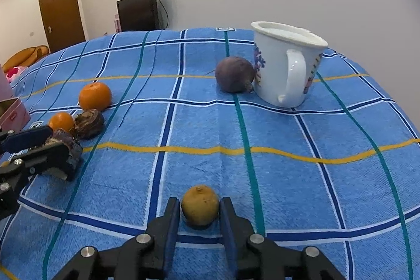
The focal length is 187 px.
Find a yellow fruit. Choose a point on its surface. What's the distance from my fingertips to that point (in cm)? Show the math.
Where the fingertips would meet: pixel (199, 206), depth ≈ 12.9 cm
Yellow fruit: pixel (200, 209), depth ≈ 10.9 cm
Forward = object depth − fingertip depth = 10.9 − 12.9 = -2.0 cm
Right of the fingertips ≈ 0.1 cm
Down from the fingertips ≈ -0.4 cm
Straight-line distance = √(forward² + right² + down²) = √((-2.0)² + 0.1² + (-0.4)²) = 2.0 cm
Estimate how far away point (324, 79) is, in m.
0.229
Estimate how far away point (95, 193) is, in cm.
13.4
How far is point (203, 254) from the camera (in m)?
0.106
